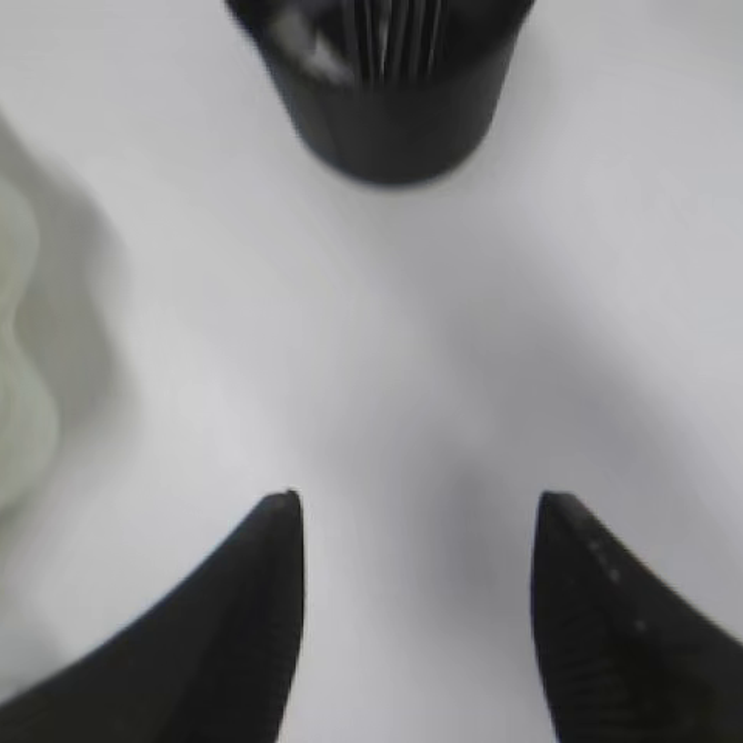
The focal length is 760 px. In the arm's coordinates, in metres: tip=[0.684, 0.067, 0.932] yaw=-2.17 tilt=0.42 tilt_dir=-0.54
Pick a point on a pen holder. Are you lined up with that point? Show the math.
Pen holder: at (386, 84)
Where the gripper would land: (419, 456)
Offset right in the picture ~ -0.010 m
Offset up in the picture ~ 0.107 m
Picture right, in the arm's axes = (cos(yaw), sin(yaw)) = (cos(-2.17), sin(-2.17)) = (-0.564, -0.826)
Picture up, in the arm's axes = (-sin(yaw), cos(yaw)) = (0.826, -0.564)
Move = offset right * picture right + offset up * picture up = -0.010 * (-0.564, -0.826) + 0.107 * (0.826, -0.564) = (0.094, -0.052) m
Target = tip + move = (0.684, 0.067) + (0.094, -0.052) = (0.778, 0.015) m
Length of the move = sqrt(0.094**2 + (-0.052)**2) = 0.107 m
Lined up (within 0.02 m)? 0.107 >= 0.02, so no
